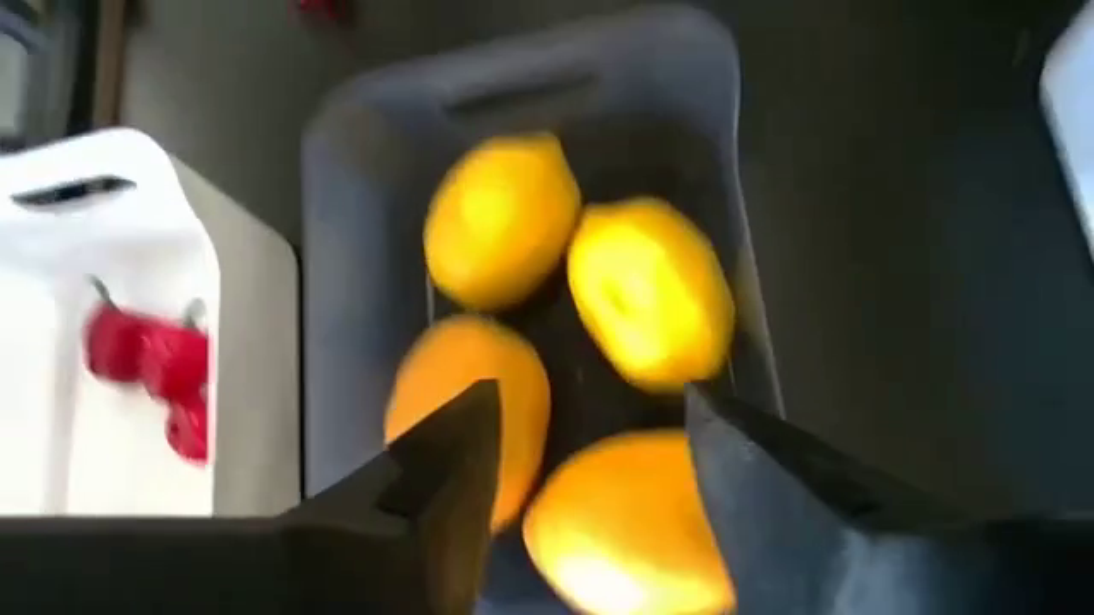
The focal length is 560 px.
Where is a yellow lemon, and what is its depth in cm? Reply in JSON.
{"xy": [506, 199], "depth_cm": 19.0}
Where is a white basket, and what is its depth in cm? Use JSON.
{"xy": [158, 236], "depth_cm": 25.6}
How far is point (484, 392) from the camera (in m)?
0.098
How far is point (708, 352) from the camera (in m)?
0.174
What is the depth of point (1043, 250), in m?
0.198
